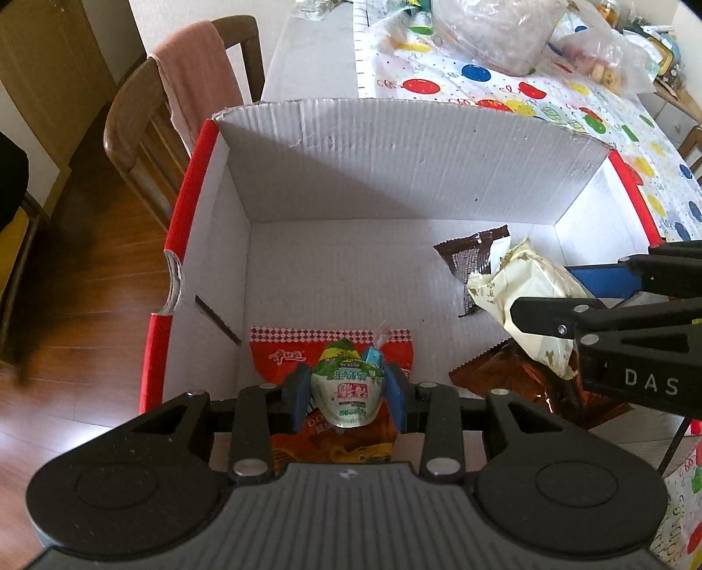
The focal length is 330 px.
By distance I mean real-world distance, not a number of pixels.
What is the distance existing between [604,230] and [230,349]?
0.27m

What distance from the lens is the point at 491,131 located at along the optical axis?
0.562ft

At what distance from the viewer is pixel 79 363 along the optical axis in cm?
90.4

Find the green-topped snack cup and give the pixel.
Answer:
(349, 390)

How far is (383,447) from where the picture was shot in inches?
6.00

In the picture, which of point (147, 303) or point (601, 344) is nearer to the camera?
point (601, 344)

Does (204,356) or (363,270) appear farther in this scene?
(363,270)

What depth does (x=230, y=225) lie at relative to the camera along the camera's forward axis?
0.19 metres

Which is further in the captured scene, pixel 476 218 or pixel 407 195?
pixel 476 218

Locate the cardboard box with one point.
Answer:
[395,166]

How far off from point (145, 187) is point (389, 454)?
0.46m

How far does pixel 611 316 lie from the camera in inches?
3.70

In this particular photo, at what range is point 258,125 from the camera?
16.6cm

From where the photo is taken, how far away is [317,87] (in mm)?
336

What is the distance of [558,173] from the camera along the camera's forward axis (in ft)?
0.64

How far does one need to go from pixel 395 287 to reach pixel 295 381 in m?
0.13

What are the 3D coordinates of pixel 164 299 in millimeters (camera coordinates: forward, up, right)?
(1016, -25, -638)

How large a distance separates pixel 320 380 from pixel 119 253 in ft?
4.36

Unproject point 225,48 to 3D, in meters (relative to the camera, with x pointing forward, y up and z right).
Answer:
(0.468, 0.469, -0.235)
